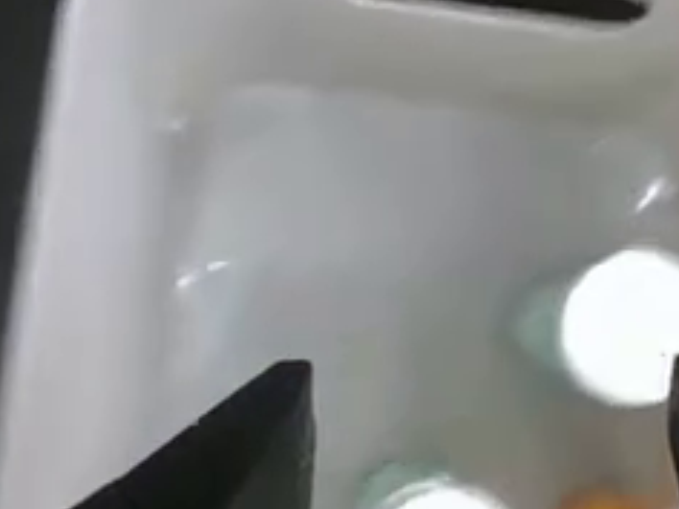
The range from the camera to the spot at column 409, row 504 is 15.3cm.
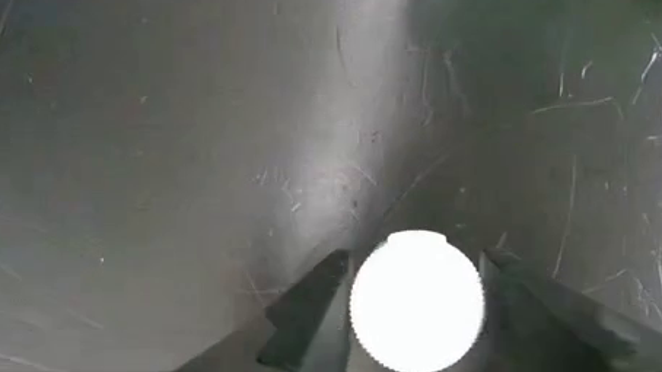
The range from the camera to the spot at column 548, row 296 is 7.6cm.
